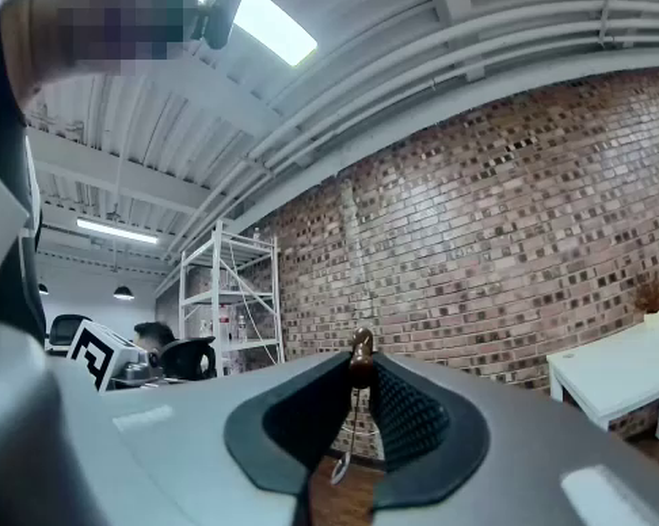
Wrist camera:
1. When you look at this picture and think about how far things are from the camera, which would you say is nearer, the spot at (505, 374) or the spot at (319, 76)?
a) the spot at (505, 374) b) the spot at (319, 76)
a
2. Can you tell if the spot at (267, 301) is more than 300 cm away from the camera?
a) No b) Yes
a
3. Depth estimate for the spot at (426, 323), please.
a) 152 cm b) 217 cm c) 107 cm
c
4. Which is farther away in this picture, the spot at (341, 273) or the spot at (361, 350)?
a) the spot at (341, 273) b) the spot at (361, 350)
a
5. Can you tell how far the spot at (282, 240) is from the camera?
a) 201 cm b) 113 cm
a
